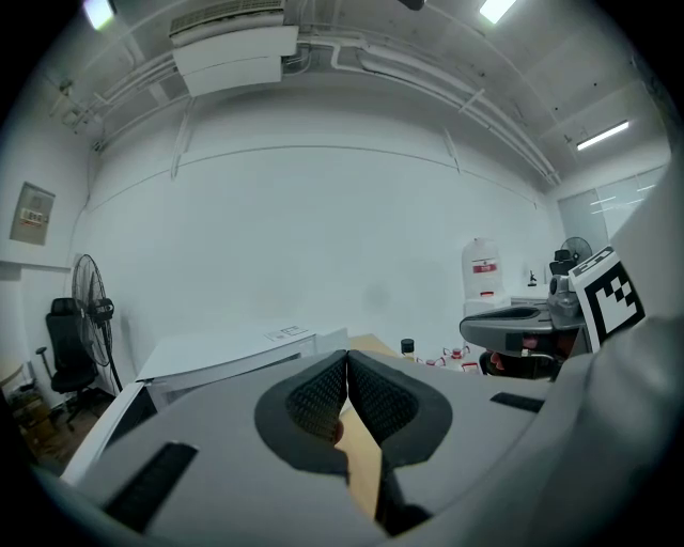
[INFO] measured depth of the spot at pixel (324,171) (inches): 40
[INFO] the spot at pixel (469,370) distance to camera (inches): 29
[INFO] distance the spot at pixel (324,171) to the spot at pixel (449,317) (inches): 58
